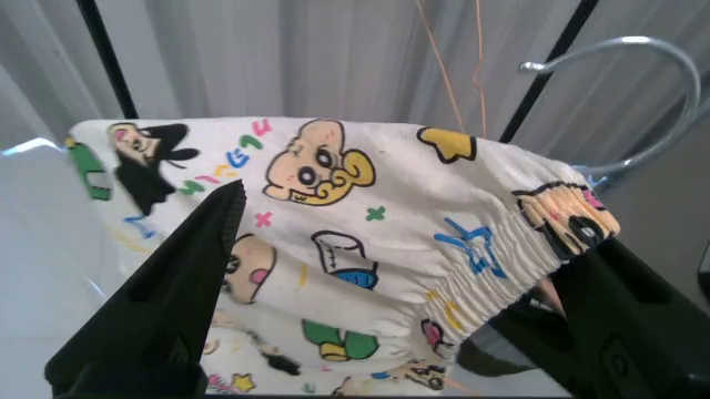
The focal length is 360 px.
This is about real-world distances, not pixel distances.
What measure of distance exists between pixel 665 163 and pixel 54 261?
2240mm

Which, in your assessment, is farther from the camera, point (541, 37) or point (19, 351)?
point (541, 37)

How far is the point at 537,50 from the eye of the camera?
1.36 metres

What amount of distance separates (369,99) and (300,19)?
428 millimetres

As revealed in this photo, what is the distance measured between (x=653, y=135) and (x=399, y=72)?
48.88 inches

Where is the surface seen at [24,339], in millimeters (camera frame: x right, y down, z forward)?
(-957, 403, 1039)

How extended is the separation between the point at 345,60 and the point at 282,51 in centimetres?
24.0

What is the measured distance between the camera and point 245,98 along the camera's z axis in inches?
59.08

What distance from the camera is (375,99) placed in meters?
1.52

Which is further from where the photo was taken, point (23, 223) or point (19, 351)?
point (23, 223)

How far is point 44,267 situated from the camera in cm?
117.6

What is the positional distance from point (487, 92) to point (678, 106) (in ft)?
2.74

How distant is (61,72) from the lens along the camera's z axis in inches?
53.06

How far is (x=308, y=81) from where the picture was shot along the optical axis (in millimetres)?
1448

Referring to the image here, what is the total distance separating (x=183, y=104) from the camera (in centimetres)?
146.3

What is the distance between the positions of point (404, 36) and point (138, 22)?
92.1 cm

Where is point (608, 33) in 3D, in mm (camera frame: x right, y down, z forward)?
(924, -609, 1287)

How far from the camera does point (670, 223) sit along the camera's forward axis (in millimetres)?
1329

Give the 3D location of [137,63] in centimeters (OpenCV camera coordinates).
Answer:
(-81.3, -52.1, 133.9)

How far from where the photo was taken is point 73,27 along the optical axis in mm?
1223
